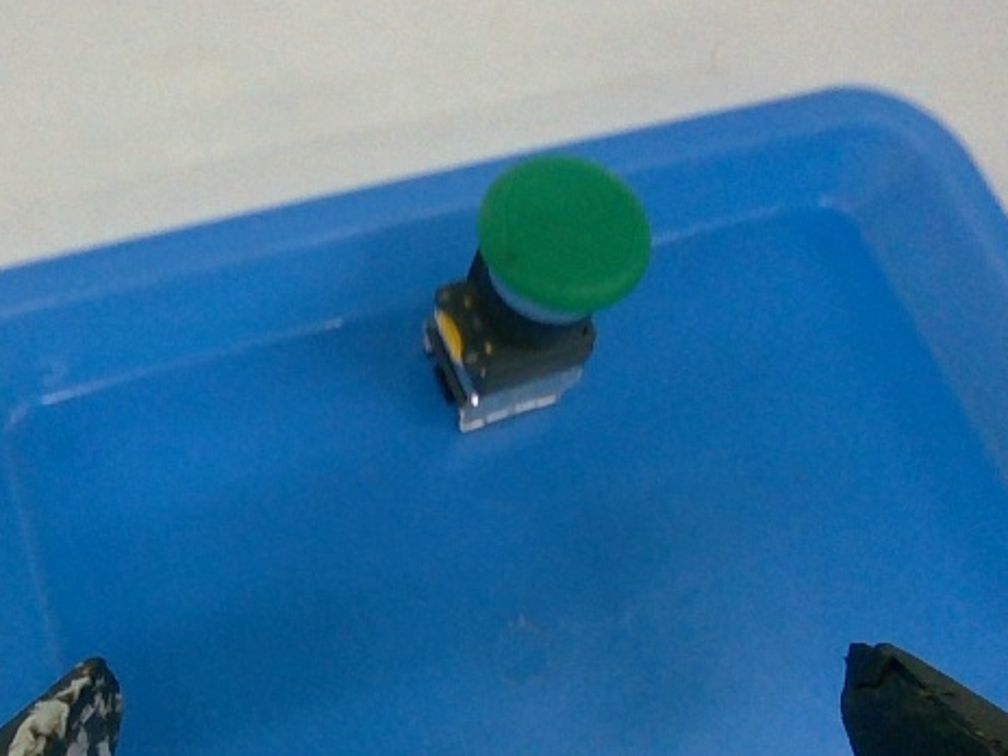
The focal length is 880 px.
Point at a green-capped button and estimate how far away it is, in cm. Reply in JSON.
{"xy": [563, 229], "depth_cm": 18.6}
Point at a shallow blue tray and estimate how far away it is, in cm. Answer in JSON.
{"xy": [511, 672], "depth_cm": 23.1}
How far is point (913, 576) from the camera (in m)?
0.259
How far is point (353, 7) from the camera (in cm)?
29.3
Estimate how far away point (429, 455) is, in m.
0.245
